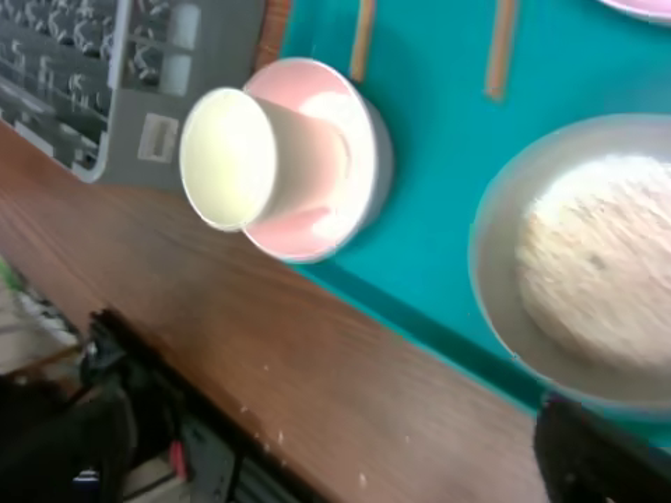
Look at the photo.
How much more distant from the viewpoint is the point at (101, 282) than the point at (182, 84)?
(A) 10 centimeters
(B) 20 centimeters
(B)

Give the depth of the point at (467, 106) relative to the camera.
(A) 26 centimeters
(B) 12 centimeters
(A)

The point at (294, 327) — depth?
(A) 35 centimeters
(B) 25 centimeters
(A)

